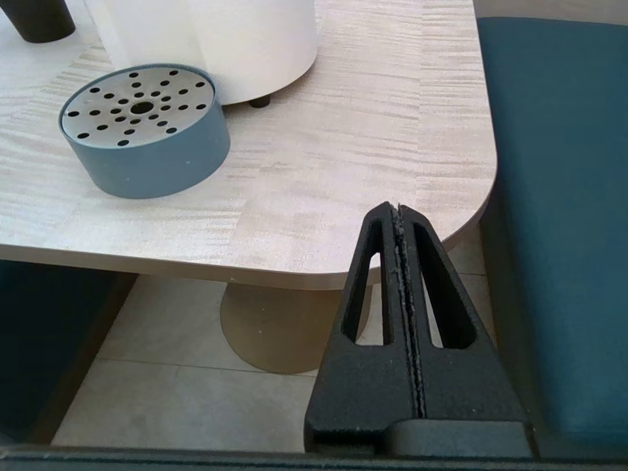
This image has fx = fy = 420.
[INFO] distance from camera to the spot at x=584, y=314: 55.9 centimeters
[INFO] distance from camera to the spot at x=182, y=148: 33.3 centimeters
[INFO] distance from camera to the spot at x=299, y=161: 36.9 centimeters
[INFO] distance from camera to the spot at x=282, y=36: 38.5 centimeters
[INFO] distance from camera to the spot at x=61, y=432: 103.8 centimeters
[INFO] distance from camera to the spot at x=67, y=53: 53.2 centimeters
